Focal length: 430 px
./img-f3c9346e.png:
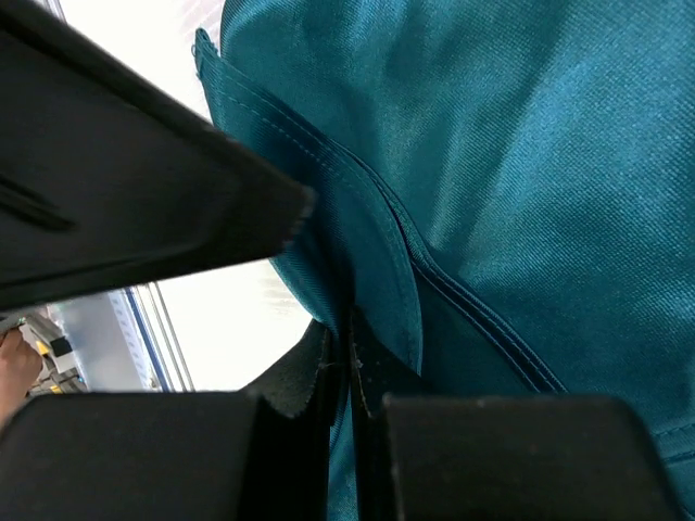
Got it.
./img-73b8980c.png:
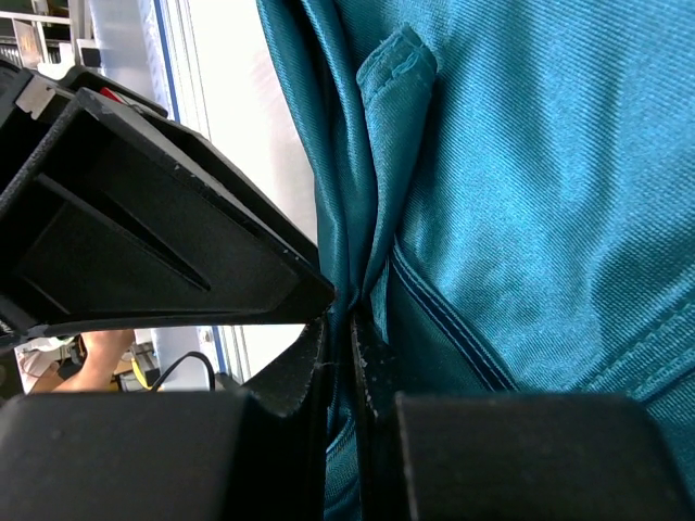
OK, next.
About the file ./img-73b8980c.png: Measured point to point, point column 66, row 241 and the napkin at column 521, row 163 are 12.2 cm apart.
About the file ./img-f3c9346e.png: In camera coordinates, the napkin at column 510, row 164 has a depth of 9.8 cm.
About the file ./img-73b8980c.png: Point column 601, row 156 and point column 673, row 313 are 3.1 cm apart.
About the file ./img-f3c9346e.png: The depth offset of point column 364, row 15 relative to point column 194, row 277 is -13.8 cm.
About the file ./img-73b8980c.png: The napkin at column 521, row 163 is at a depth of 9.4 cm.
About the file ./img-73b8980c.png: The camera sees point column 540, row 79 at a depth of 8.8 cm.
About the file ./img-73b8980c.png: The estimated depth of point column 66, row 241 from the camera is 12.0 cm.
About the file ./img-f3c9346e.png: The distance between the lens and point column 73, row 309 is 56.9 cm.
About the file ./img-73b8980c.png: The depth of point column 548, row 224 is 9.1 cm.
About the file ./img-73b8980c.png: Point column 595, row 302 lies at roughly 8.4 cm from the camera.
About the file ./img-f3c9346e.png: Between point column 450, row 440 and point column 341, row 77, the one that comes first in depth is point column 450, row 440.
